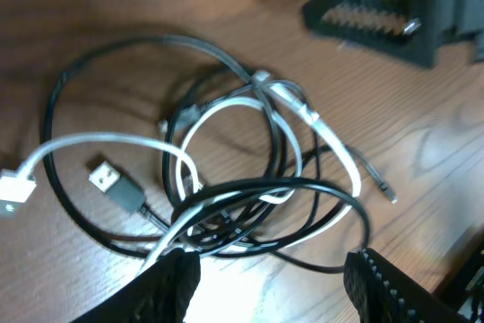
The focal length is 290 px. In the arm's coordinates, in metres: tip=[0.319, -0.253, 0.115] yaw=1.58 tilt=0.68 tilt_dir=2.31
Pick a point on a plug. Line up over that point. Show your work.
Plug: pixel (12, 188)
Where the gripper would land: (195, 215)
Gap right in the image ≈ -0.088 m
Gap up in the image ≈ 0.017 m
Image right, in the arm's axes = (cos(yaw), sin(yaw)) = (cos(1.58), sin(1.58)) = (-0.009, 1.000)
Image up, in the arm's axes = (-sin(yaw), cos(yaw)) = (-1.000, -0.009)
Move = gap right × image right + gap up × image up = -0.088 × (-0.009, 1.000) + 0.017 × (-1.000, -0.009) = (-0.016, -0.088) m
Goal = tip + move = (0.319, -0.253) + (-0.016, -0.088) = (0.303, -0.341) m
Distance to move = √((-0.016)² + (-0.088)²) = 0.089 m
Lined up already (within 0.02 m)? 0.089 ≥ 0.02, so no
